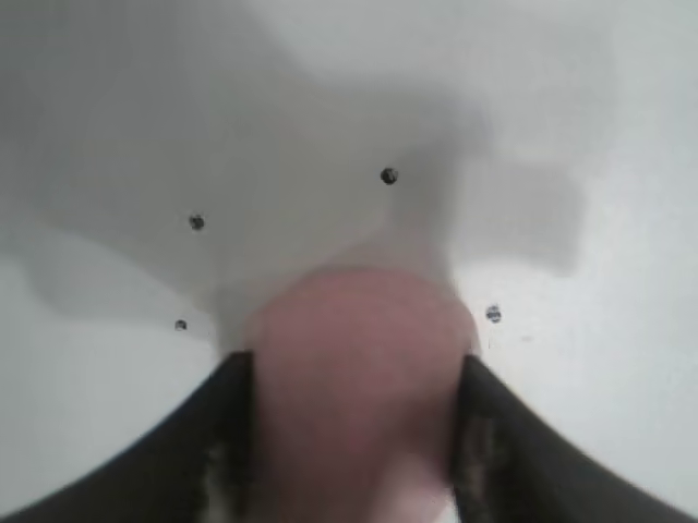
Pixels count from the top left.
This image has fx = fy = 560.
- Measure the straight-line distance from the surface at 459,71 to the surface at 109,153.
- 8.2 cm
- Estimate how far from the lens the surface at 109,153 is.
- 13.1 cm
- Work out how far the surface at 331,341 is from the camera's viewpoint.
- 11.4 cm
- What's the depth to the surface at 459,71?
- 12.3 cm
